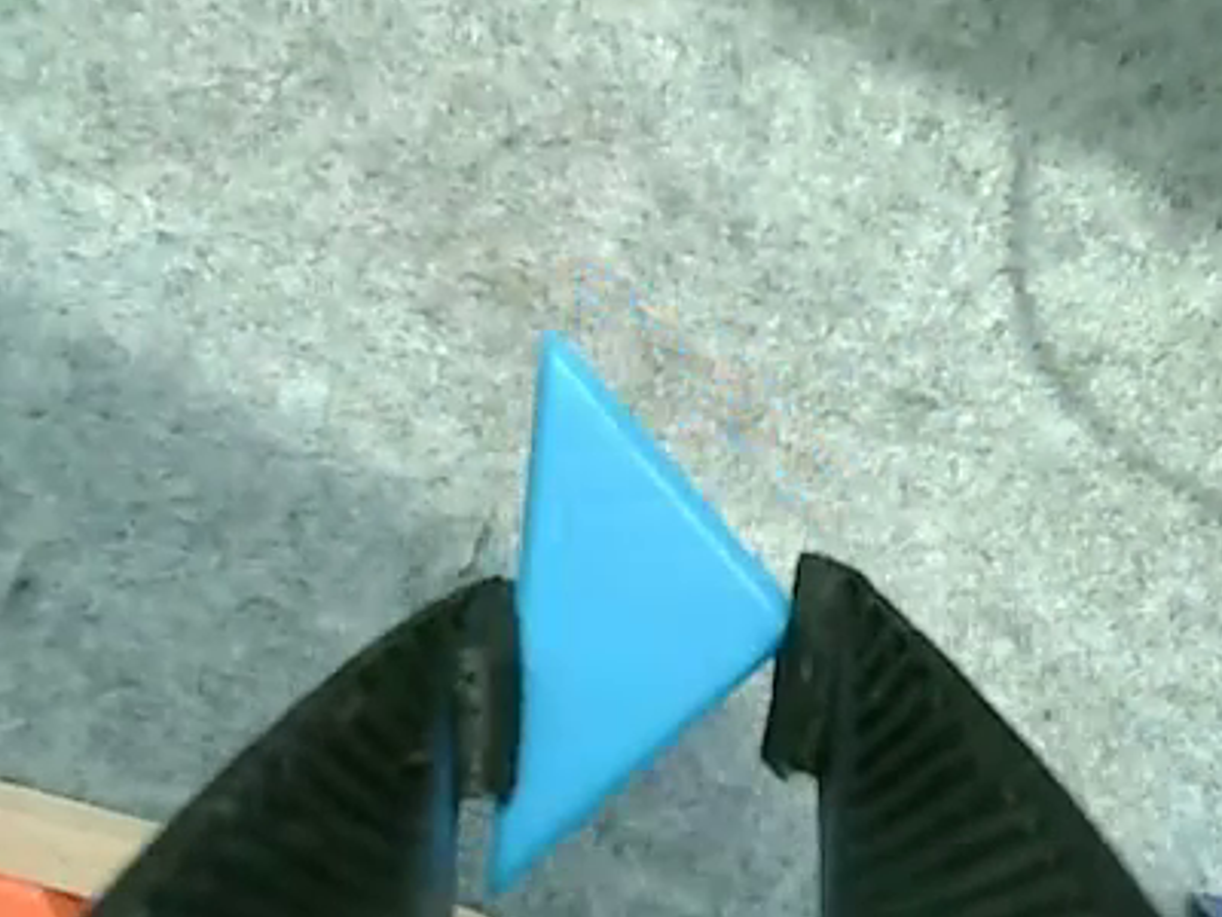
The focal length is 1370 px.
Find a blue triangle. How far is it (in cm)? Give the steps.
Position in the image: (649, 612)
Endpoints: (517, 610), (781, 635)
Span in the image = sqrt((781 - 517)**2 + (635 - 610)**2) = 265 px
Real span ~ 2.3 cm
Distance = focal length * real span / span in the image = 1370 * 2.3 / 265 = 11.9 cm
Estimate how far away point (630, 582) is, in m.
0.119
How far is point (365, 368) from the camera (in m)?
0.205
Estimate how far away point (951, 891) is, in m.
0.088
